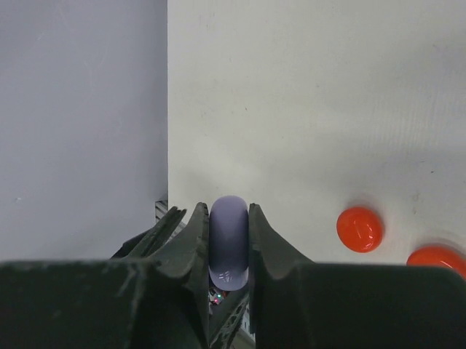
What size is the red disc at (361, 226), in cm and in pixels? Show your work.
Actual span ≈ 4.7 cm
Opposite edges: (344, 244), (375, 213)
Span in the image = sqrt((375 - 344)^2 + (244 - 213)^2) = 44 px
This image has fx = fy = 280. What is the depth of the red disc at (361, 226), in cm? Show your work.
Distance from the camera = focal length * actual span / span in the image = 280 * 4.7 / 44 = 29.9 cm
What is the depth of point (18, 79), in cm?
55.6
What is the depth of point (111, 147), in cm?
69.6
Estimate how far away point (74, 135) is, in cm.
64.0
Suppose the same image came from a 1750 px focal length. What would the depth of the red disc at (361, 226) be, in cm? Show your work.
Distance from the camera = focal length * actual span / span in the image = 1750 * 4.7 / 44 = 186.9 cm
